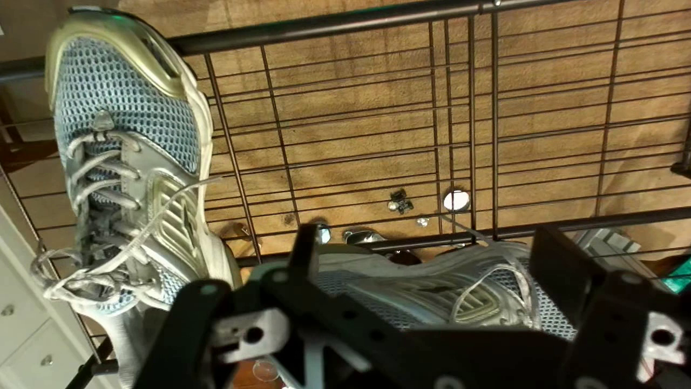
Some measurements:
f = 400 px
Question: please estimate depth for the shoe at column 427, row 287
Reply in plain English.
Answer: That's 28.6cm.

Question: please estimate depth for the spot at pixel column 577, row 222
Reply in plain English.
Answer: That's 51.4cm.

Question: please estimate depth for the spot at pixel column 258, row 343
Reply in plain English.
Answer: That's 11.6cm.

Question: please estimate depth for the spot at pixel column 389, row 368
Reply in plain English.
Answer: That's 7.3cm.

